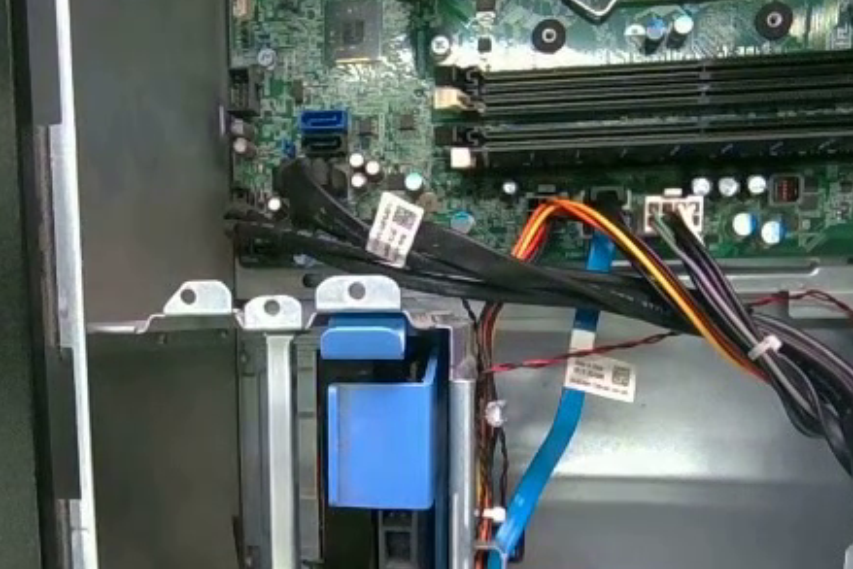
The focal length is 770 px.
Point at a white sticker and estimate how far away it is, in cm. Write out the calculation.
Location: (395, 226)
Edge pixels: (382, 257), (404, 200)
Size in the image = √((404 − 382)² + (257 − 200)²) = 61 px
Actual size ≈ 1.8 cm
Depth = focal length × actual size / size in the image = 770 × 1.8 / 61 = 22.7 cm
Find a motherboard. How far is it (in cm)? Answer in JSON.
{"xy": [727, 74], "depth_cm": 26.1}
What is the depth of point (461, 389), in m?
0.166
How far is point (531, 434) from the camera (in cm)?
31.0
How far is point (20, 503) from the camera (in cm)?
15.7
